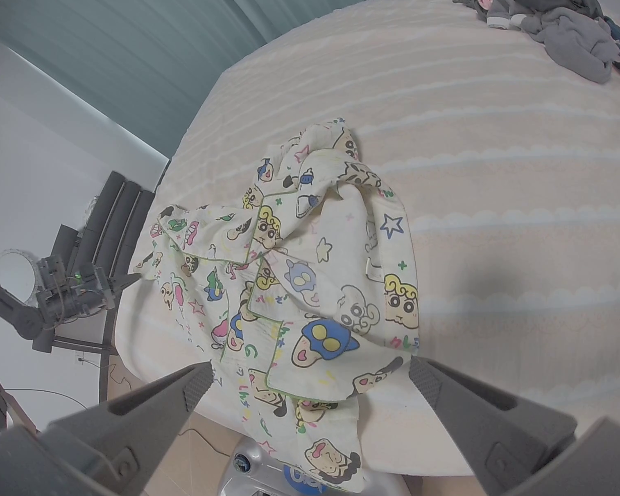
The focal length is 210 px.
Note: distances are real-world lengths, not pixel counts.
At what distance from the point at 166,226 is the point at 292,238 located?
0.921ft

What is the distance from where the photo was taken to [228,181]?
382 millimetres

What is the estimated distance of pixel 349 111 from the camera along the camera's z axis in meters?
0.30

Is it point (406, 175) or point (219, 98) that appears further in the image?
point (219, 98)

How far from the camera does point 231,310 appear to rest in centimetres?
25.3

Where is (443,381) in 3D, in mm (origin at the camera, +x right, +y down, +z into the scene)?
(51, 50, 64)

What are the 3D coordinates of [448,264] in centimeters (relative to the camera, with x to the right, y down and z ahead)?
(12.1, 1.3, 16.5)

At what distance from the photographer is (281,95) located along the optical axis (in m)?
0.43

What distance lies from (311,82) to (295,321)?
476 millimetres

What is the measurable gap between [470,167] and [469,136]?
47 millimetres

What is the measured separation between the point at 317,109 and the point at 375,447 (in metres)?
0.46

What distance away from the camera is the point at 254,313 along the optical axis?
20.0cm

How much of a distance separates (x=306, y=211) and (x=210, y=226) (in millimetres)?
158

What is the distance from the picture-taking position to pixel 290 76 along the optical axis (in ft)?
1.52

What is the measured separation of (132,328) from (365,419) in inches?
20.62

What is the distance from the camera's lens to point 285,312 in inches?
7.85

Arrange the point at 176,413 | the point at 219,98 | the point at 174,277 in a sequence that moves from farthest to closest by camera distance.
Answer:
the point at 219,98 → the point at 174,277 → the point at 176,413

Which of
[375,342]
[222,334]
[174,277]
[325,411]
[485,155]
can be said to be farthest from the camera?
[174,277]

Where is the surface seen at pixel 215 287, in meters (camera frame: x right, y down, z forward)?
(-0.138, 0.057, 0.289)

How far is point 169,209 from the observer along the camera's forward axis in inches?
15.64

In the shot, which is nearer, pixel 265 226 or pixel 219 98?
pixel 265 226

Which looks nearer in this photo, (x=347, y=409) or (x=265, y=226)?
(x=347, y=409)

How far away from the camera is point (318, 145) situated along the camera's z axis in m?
0.23
